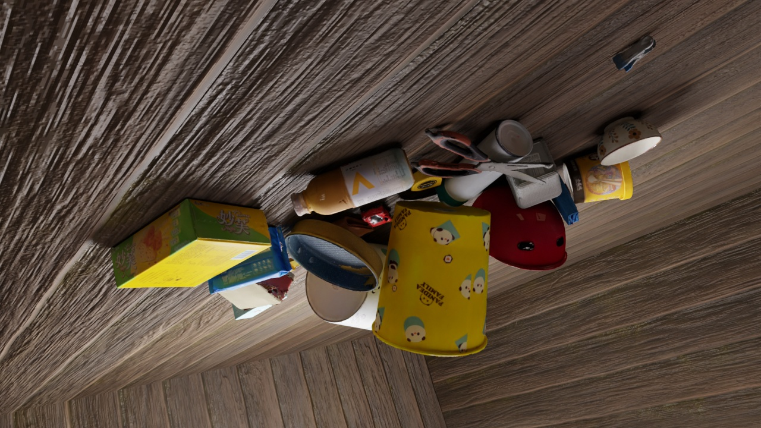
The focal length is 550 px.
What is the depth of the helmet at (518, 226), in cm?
114.5
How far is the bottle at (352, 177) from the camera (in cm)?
84.1
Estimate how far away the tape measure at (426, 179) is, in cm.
96.4
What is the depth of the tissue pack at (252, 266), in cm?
100.4
